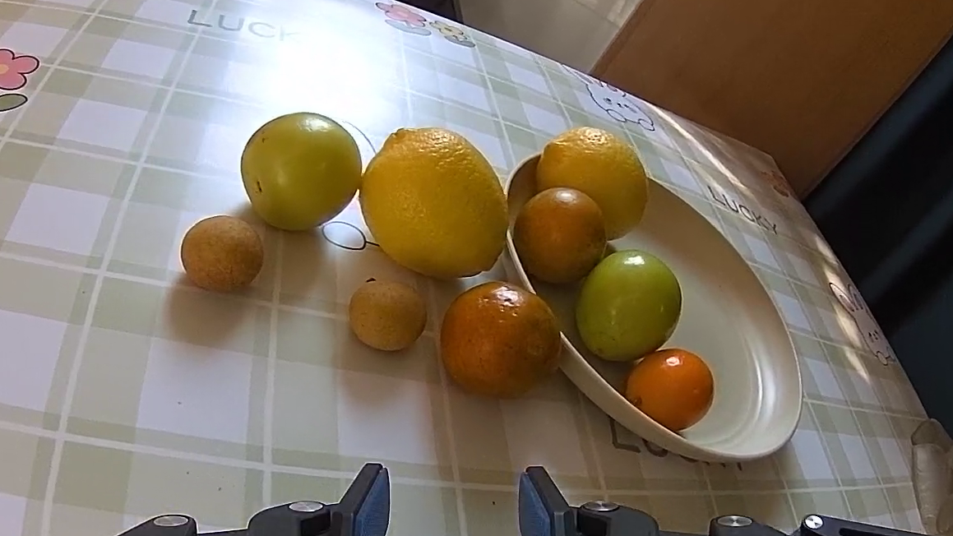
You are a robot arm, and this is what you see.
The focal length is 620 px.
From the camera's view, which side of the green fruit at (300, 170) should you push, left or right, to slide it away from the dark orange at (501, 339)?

right

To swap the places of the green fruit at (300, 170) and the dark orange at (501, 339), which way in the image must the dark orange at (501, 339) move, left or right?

left

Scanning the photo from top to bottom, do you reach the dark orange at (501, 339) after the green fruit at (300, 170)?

yes

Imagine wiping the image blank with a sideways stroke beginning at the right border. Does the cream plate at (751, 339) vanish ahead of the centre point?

yes

